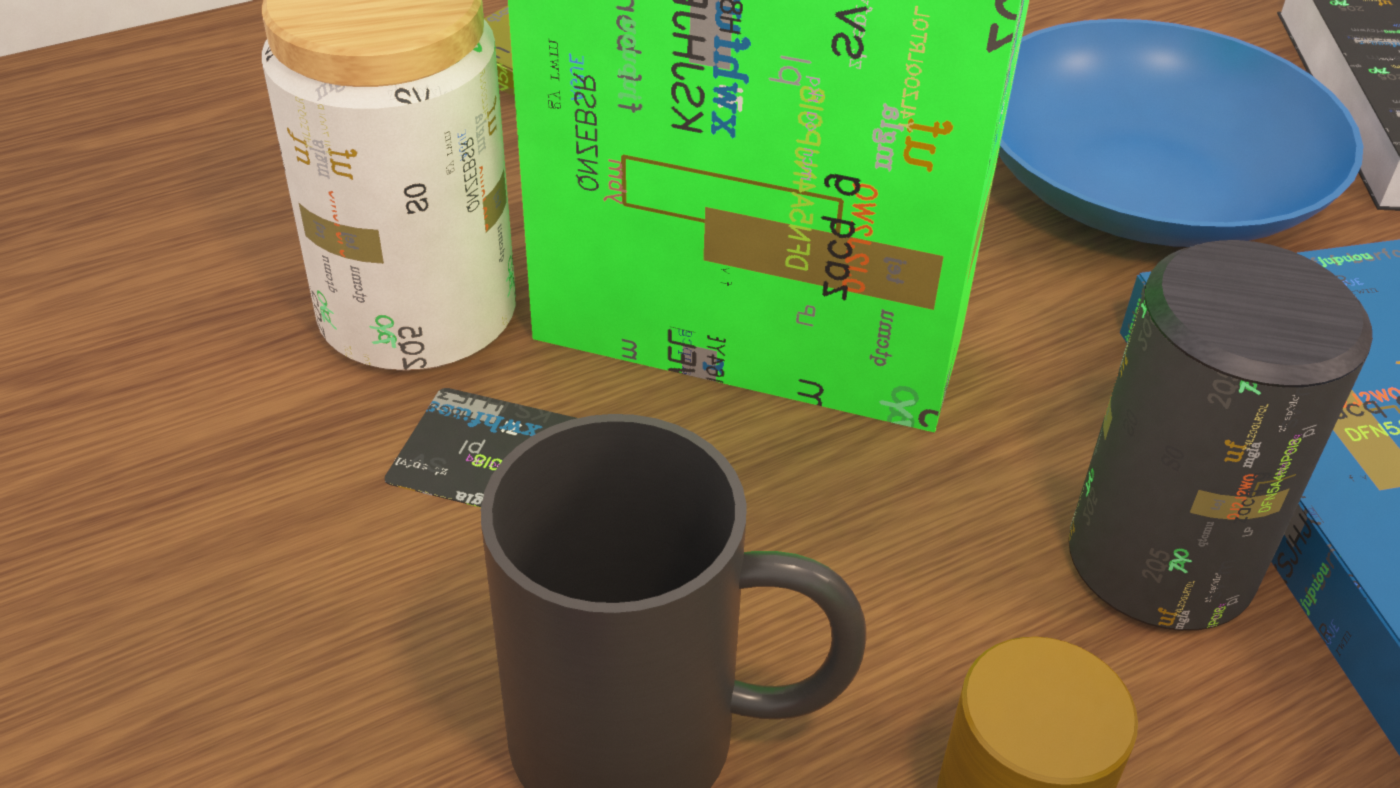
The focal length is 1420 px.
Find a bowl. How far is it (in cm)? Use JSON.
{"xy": [1174, 132], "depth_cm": 70.4}
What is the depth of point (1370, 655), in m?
0.460
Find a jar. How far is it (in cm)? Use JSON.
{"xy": [395, 173], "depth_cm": 49.9}
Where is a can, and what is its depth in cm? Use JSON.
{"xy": [1214, 429], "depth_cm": 42.0}
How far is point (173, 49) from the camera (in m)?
0.745
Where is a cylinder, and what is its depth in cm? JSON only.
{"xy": [1039, 720], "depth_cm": 39.5}
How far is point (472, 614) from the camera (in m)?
0.484
